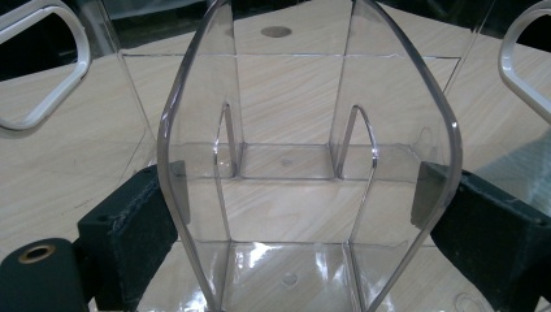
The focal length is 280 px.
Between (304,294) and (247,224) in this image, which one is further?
(247,224)

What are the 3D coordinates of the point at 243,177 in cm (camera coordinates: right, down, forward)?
(-2.6, 1.7, 22.9)

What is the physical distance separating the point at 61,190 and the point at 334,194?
0.705ft

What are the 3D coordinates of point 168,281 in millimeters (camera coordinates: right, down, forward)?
(-65, 76, 170)

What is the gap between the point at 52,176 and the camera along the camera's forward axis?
0.232m

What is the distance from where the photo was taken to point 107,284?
0.201 feet

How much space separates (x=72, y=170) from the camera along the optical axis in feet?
0.778

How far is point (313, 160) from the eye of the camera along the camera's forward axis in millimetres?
242

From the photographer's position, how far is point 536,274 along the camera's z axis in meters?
0.062

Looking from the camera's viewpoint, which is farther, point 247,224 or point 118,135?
point 118,135

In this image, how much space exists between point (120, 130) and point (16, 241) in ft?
0.396

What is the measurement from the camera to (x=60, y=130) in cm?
27.6

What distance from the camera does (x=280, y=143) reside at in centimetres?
25.8

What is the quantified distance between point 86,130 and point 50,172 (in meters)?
0.056

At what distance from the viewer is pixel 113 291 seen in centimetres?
6.2

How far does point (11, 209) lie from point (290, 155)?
0.217m

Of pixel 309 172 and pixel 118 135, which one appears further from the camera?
pixel 118 135
